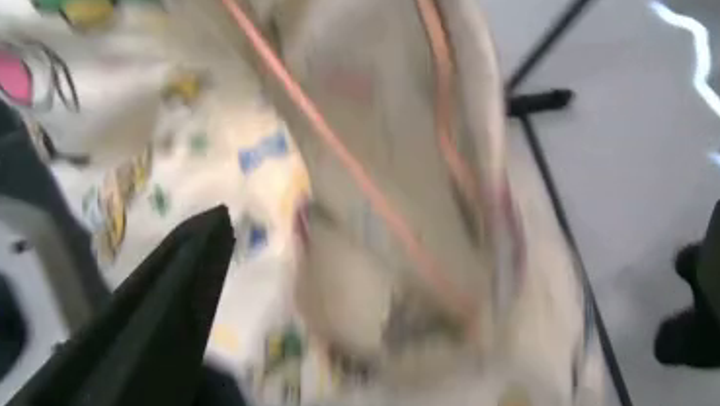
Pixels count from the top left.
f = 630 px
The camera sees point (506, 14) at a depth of 1.43 m.
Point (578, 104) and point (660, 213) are 0.30 m apart.
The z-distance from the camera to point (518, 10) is 1.44 m.
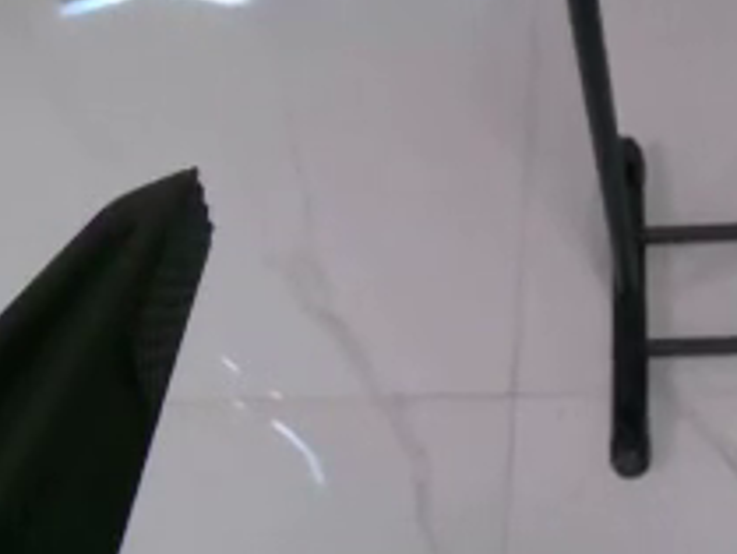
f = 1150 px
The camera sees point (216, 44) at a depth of 1.56 m.
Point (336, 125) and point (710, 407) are 0.59 m apart.
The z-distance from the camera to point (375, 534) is 1.20 m.
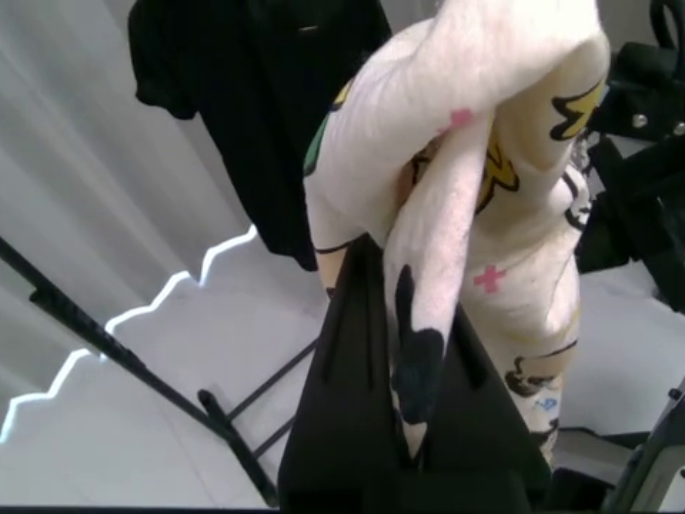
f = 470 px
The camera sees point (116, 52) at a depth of 1.11 m.
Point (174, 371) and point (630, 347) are 1.30 m apart.
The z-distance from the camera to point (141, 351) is 1.49 m.
